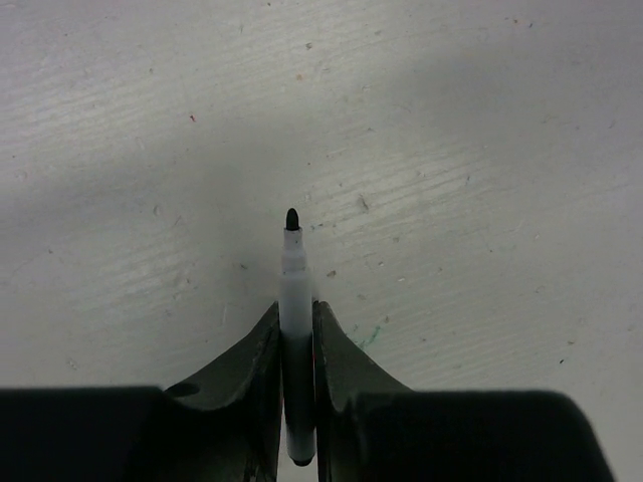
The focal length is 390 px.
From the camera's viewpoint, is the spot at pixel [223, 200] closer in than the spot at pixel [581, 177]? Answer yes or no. yes
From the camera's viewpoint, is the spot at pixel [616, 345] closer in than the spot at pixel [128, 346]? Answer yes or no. no
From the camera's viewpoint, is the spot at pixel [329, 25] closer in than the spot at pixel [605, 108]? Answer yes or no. yes
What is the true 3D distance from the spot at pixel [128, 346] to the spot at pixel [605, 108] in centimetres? 20.6 centimetres
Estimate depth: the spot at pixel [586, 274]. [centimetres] 17.4 centimetres
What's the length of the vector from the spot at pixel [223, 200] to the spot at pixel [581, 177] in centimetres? 14.3 centimetres
